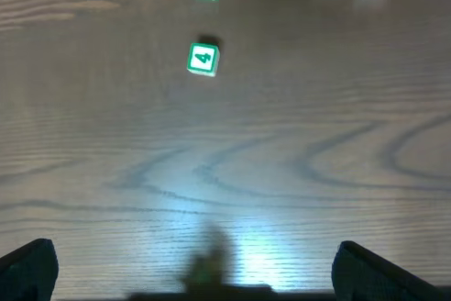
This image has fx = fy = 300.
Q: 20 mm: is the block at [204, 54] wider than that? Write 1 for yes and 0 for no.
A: 1
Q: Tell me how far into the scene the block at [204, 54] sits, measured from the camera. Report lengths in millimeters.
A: 323 mm
